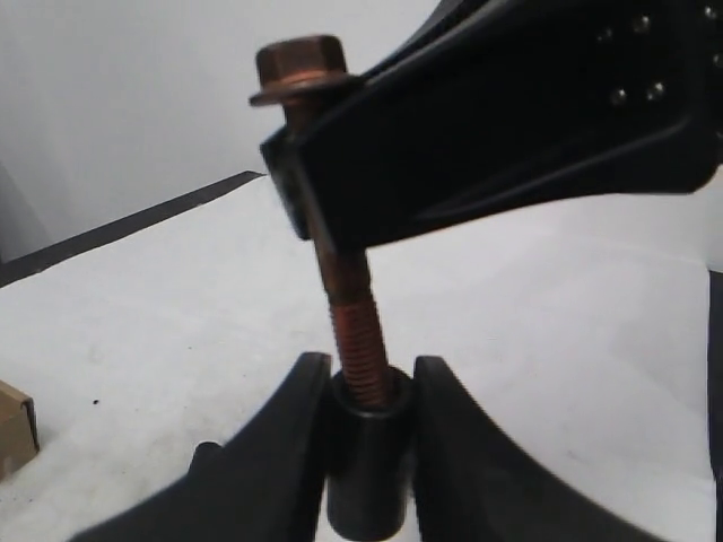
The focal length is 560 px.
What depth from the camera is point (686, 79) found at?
9.6 centimetres

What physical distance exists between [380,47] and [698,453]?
1.812 feet

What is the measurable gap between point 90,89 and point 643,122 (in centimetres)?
108.6

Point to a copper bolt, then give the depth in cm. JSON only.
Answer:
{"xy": [299, 70], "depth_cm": 9.1}

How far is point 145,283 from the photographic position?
1.819 ft

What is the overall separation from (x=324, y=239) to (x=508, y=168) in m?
0.034

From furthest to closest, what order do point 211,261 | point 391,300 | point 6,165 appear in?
point 6,165
point 211,261
point 391,300

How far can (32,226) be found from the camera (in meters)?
1.277

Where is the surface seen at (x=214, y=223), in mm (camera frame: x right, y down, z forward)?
(-185, -30, 697)

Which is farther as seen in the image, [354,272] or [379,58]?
[379,58]

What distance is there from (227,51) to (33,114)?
535 mm

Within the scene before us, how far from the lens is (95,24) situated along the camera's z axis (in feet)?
3.066

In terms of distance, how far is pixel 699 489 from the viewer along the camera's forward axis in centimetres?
33.8

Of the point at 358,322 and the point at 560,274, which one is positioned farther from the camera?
the point at 560,274

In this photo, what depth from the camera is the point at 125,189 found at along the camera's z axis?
1.070 metres

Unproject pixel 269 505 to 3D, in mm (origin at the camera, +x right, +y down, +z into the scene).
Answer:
(-11, 30, 65)

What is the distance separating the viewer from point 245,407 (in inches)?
15.63

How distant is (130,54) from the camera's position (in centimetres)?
92.5

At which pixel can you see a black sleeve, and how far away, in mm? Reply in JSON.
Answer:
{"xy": [365, 480], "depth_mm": 107}
